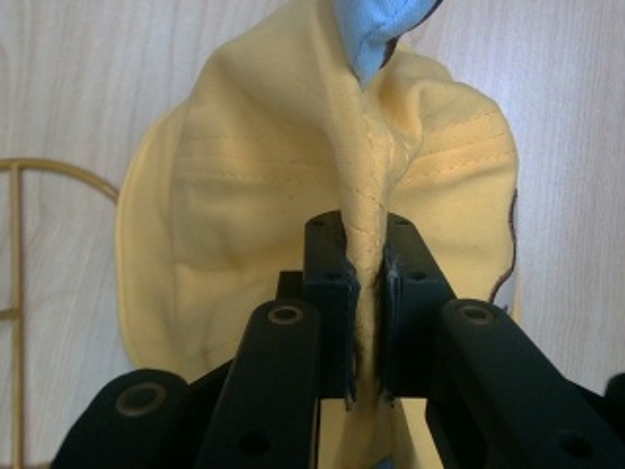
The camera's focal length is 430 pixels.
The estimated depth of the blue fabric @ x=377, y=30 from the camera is 8.6 cm.
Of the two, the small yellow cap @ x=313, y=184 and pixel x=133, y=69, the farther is pixel x=133, y=69.
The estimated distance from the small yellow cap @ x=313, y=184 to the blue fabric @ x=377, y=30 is 6.4 cm.
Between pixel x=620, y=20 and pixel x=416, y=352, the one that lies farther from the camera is pixel x=620, y=20.
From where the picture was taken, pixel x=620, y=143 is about 21.0 cm away.
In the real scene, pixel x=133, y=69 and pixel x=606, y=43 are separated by 24.5 cm, point to point.
